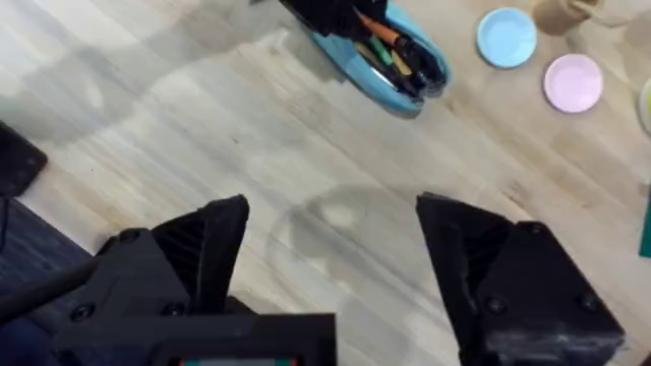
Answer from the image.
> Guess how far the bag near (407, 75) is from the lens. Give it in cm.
46.5 centimeters.
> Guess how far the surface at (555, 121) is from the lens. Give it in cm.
51.2 centimeters.
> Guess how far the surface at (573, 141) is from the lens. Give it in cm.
51.3 centimeters.
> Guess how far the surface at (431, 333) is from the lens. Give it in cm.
51.3 centimeters.
